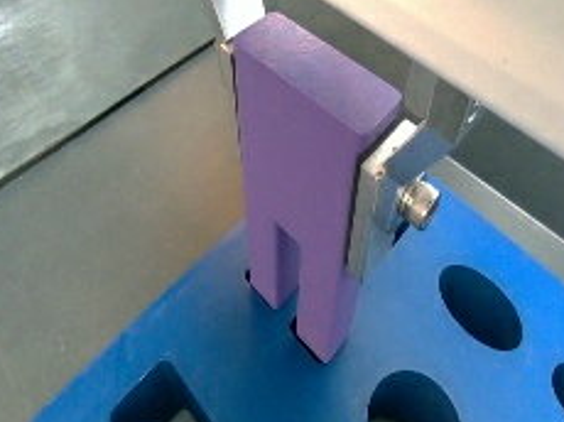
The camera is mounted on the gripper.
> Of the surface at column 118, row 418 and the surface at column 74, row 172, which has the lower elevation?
the surface at column 74, row 172
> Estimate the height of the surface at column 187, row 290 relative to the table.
49 mm
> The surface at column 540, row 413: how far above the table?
49 mm
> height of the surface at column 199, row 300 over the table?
49 mm
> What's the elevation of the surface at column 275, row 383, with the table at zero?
50 mm
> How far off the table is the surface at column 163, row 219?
0 mm
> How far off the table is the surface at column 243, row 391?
50 mm
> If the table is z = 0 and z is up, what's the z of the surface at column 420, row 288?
49 mm
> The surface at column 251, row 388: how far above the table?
50 mm
